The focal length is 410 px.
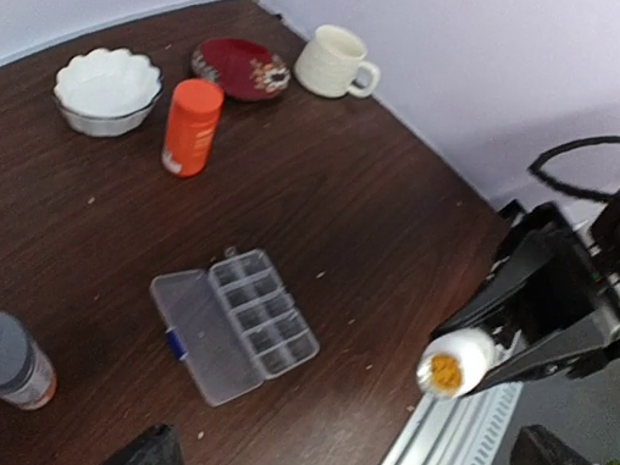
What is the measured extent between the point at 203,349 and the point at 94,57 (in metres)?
0.397

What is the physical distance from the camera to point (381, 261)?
0.516m

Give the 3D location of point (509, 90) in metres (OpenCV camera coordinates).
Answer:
(0.336, -0.244, 0.614)

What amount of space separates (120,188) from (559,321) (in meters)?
0.435

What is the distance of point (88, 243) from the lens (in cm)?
38.3

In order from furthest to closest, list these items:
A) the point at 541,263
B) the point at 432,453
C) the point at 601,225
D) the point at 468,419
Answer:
the point at 468,419 → the point at 432,453 → the point at 541,263 → the point at 601,225

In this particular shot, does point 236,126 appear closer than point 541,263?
No

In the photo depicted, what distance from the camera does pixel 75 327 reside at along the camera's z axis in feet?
1.100

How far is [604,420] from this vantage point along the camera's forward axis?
1.686 ft

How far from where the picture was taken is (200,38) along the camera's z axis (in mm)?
626

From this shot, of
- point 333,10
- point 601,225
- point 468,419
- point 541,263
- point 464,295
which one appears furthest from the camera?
point 333,10

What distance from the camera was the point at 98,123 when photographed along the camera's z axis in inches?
16.66

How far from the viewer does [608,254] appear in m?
0.154

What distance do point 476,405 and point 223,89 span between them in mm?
546

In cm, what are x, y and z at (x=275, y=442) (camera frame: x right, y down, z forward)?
(-3.5, 19.6, 35.1)

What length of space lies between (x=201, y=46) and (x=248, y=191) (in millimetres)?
271

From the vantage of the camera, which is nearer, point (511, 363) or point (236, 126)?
point (511, 363)

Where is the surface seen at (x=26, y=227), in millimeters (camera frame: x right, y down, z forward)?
(-297, -7, 361)

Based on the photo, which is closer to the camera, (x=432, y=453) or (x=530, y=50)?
(x=432, y=453)

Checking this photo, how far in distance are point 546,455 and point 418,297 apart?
0.448 m

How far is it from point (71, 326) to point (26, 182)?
0.178 metres

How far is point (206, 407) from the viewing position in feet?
1.138

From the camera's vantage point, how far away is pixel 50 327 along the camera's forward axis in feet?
1.067
